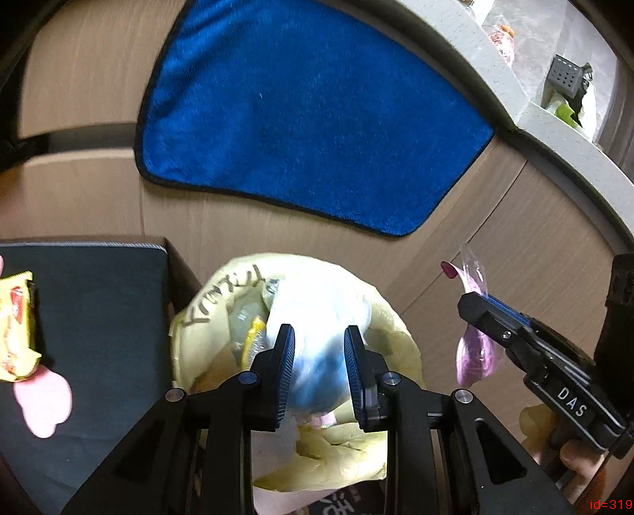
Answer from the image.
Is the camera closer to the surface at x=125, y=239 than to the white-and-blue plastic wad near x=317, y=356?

No.

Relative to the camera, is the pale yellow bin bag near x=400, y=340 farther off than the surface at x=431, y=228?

No.

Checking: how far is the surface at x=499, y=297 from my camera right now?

273 mm.

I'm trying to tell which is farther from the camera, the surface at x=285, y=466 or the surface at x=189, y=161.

The surface at x=189, y=161.

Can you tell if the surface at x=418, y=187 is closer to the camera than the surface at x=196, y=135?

No.

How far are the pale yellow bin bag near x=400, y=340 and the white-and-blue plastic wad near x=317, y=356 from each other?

148 mm.

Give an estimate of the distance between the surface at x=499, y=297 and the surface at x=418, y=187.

192 mm.

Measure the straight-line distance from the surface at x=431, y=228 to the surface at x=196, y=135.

355 mm.

